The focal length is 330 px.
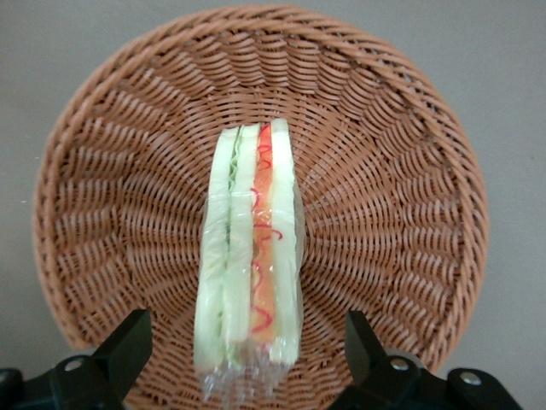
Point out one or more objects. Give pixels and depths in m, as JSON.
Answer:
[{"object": "reddish-brown wicker basket", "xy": [384, 171], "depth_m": 0.244}, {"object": "sandwich", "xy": [252, 273], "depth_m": 0.158}]

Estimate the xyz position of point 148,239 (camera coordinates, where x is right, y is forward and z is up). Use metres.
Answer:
(-0.100, 0.259, -0.024)

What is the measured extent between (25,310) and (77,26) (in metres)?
0.24

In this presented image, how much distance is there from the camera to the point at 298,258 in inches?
6.83

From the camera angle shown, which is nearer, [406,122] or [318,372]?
[406,122]

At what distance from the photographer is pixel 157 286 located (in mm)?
265

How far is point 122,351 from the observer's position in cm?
12.1

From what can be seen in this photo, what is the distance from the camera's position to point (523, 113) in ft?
0.81

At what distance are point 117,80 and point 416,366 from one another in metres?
0.21

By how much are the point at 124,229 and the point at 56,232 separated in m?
0.05

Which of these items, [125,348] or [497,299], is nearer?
[125,348]

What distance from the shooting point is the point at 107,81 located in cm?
19.9

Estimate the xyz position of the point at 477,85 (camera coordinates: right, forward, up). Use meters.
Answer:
(0.151, 0.245, 0.092)

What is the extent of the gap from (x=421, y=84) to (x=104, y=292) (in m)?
0.26

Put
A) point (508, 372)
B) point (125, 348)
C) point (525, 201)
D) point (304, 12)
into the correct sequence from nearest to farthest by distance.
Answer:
point (125, 348) → point (304, 12) → point (525, 201) → point (508, 372)

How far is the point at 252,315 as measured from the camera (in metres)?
0.15

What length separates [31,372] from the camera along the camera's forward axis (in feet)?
0.97

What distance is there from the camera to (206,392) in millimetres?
140
